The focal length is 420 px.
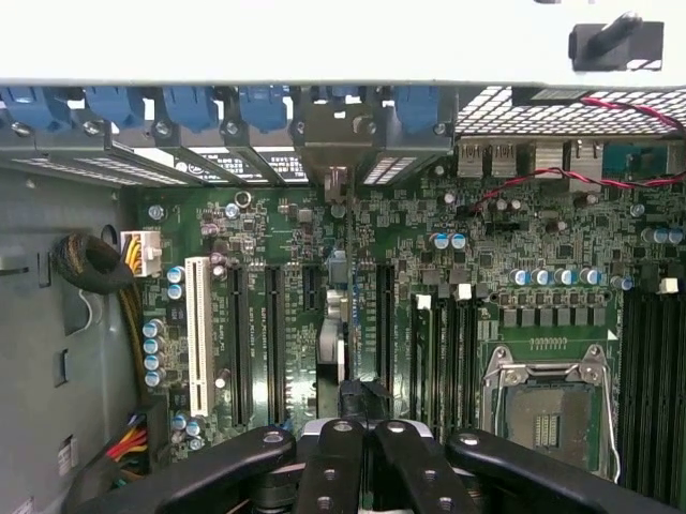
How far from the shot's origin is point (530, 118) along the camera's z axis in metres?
0.17

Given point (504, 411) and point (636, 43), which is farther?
point (504, 411)

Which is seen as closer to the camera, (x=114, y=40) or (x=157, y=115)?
(x=114, y=40)

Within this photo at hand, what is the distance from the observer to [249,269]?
235 millimetres

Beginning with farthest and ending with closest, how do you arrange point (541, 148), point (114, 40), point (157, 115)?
1. point (541, 148)
2. point (157, 115)
3. point (114, 40)

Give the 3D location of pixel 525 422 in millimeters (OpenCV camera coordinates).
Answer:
(107, 94, 244)

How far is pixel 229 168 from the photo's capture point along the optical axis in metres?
0.17

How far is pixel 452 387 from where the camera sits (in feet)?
0.79

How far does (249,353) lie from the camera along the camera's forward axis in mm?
237

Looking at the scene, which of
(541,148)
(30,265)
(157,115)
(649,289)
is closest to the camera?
(157,115)

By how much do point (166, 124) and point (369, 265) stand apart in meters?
0.14

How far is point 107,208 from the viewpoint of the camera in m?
0.21

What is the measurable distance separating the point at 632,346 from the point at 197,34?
0.890 ft

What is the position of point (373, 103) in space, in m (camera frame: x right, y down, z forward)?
(0.009, -0.046, 0.122)

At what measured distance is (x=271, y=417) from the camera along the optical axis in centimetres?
23.8

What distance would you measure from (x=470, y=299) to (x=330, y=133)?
0.463ft

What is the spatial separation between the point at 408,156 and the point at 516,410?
0.18m

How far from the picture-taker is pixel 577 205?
0.23 meters

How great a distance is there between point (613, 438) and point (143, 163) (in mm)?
288

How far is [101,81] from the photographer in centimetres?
8.3

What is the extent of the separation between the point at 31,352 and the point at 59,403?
0.03m

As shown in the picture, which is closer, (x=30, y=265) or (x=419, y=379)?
(x=30, y=265)

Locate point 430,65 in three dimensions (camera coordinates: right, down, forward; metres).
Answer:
(0.017, -0.039, 0.083)
